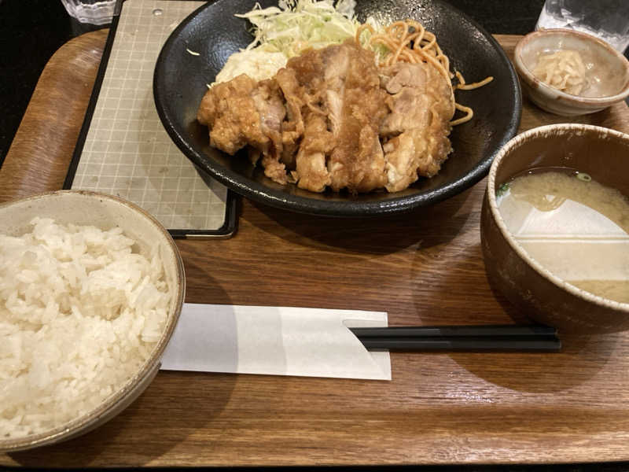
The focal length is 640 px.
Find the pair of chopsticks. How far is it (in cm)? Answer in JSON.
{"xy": [460, 337], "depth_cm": 35.5}
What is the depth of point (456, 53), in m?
0.491
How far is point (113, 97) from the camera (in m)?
0.475
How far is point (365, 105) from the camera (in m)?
0.418
